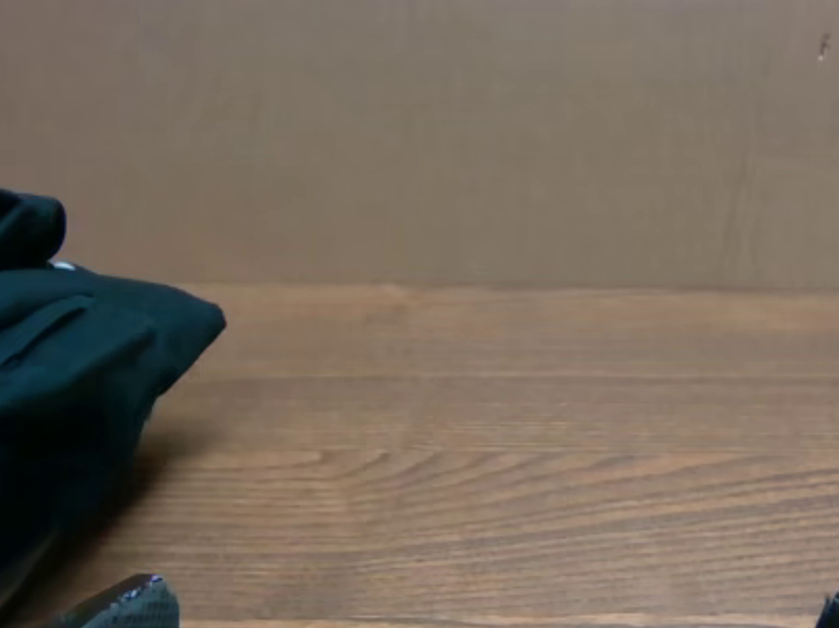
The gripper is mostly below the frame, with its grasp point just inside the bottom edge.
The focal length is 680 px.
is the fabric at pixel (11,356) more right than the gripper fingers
Nope.

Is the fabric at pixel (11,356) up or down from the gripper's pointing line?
Down.

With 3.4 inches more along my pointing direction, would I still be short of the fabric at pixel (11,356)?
Yep.

